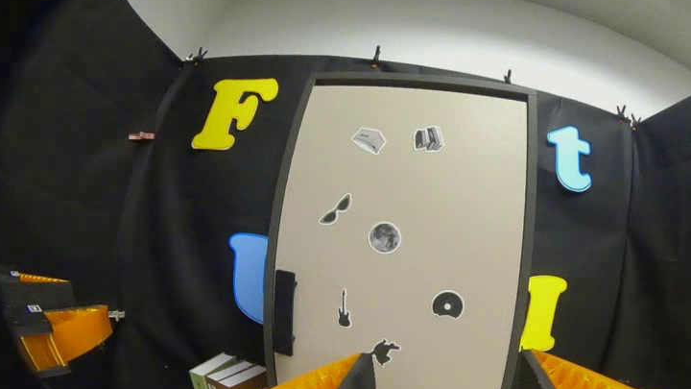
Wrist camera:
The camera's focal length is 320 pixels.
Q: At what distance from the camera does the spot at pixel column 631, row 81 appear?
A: That's 102.0 cm.
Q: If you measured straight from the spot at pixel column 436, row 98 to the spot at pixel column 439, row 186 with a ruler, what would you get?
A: Close to 16.7 cm.
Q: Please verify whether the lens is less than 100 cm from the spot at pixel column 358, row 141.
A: Yes
